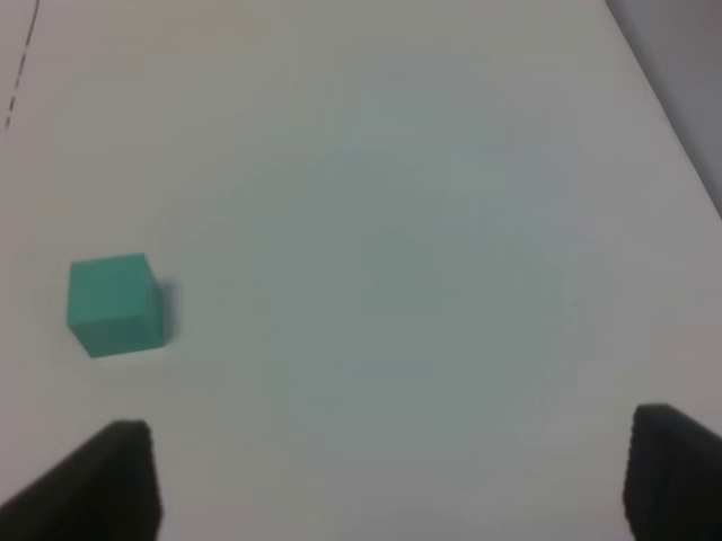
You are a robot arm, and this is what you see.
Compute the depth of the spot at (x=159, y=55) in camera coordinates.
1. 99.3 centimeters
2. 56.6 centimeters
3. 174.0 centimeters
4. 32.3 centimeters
2
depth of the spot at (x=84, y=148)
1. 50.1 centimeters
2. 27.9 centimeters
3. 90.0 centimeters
1
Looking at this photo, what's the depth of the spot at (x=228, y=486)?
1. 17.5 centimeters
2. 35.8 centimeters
2
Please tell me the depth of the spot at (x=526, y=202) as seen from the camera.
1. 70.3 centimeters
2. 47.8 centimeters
2
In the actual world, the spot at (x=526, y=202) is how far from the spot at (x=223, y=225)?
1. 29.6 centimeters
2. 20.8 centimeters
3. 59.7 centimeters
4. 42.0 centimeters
2
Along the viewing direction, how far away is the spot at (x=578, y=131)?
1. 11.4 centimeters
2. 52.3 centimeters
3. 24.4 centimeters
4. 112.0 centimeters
2
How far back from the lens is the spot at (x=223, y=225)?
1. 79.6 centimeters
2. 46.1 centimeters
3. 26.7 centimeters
2
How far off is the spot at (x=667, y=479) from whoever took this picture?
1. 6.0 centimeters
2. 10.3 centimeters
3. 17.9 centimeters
2
